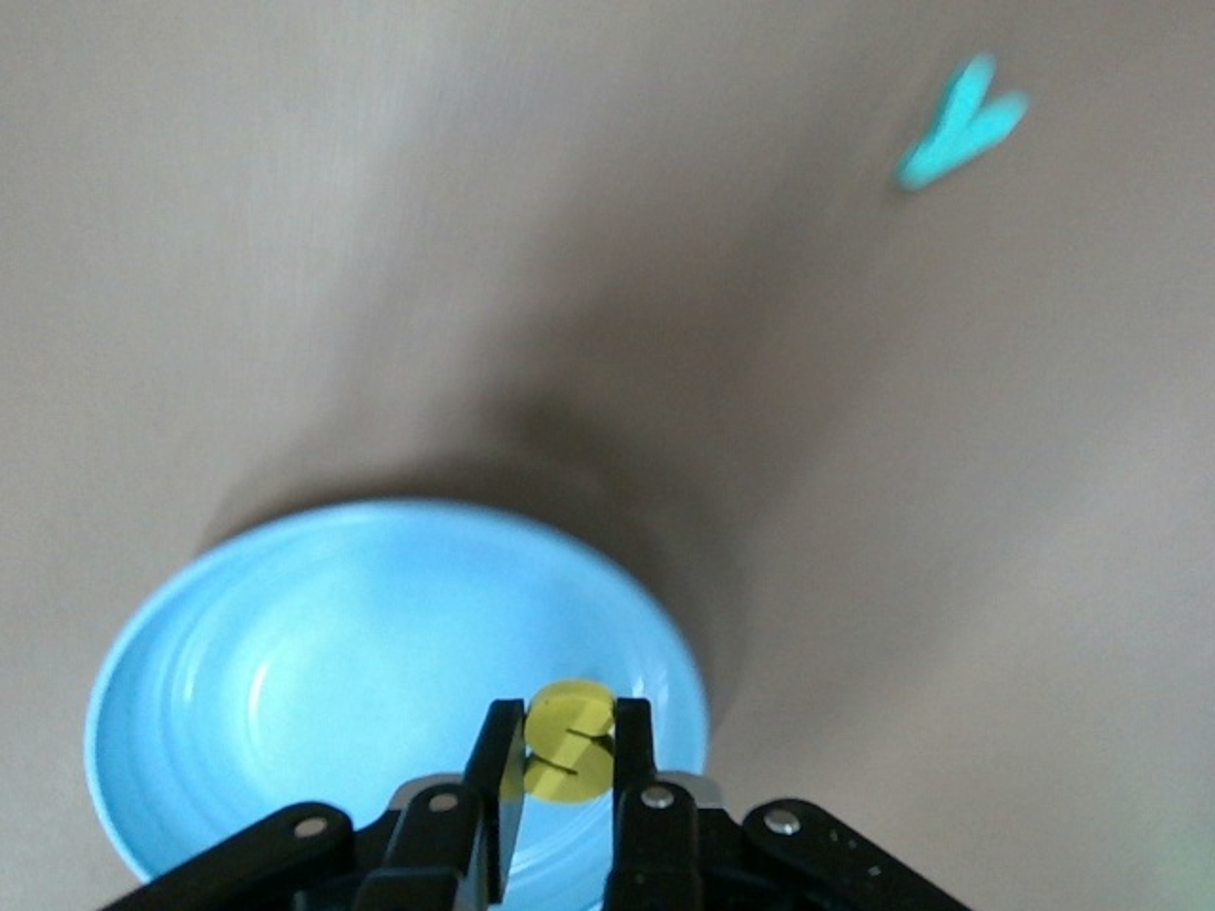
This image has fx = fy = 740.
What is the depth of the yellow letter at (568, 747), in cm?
14.8
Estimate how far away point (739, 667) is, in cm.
27.4
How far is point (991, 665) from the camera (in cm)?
28.9
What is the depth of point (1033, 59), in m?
0.209
